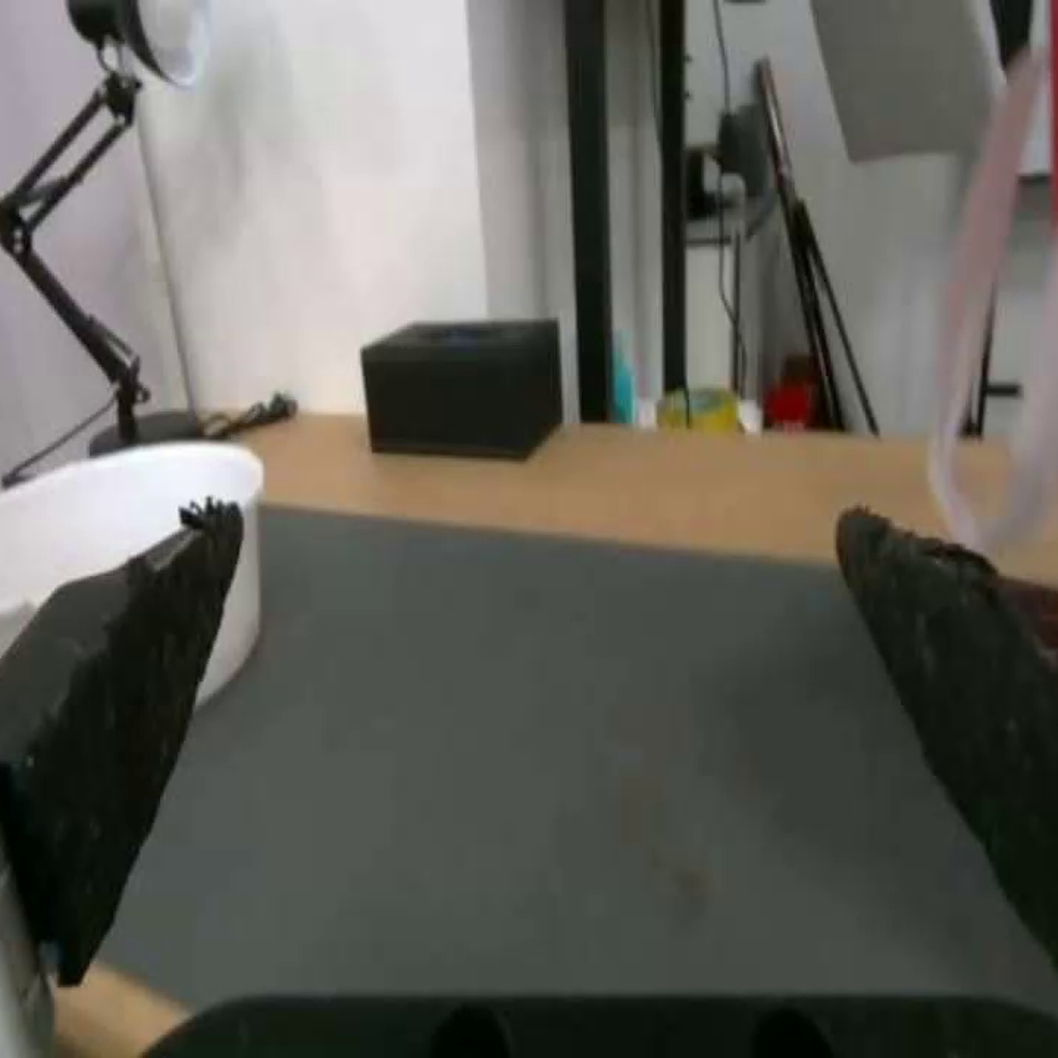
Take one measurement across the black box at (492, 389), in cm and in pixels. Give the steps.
Actual size ~ 22.6 cm
Opposite edges: (367, 393), (561, 388)
Size in pixels = sqrt((561 - 367)**2 + (393 - 388)**2) = 194 px
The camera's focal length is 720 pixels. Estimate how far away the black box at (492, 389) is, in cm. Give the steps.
Depth = focal length * actual size / size in pixels = 720 * 22.6 / 194 = 83.9 cm
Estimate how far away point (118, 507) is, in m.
0.59
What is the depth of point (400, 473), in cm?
79.5
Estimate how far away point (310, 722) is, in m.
0.46
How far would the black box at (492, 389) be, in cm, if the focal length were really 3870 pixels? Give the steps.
Depth = focal length * actual size / size in pixels = 3870 * 22.6 / 194 = 450.8 cm
